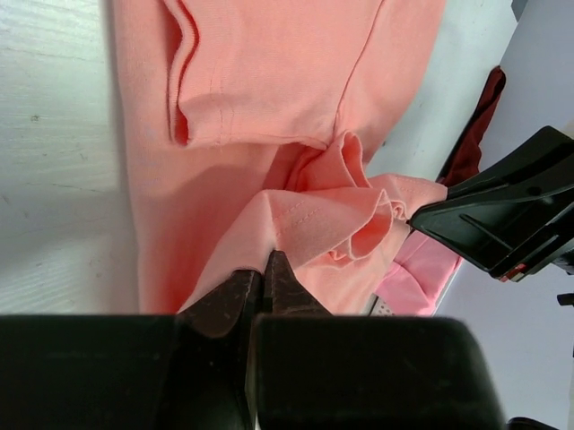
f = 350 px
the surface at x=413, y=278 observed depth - 0.553 m
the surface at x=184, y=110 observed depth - 0.127 m
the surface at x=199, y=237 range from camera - 0.170 m
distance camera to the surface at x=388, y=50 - 0.210 m
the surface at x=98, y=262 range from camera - 0.143 m
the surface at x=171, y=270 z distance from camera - 0.164 m
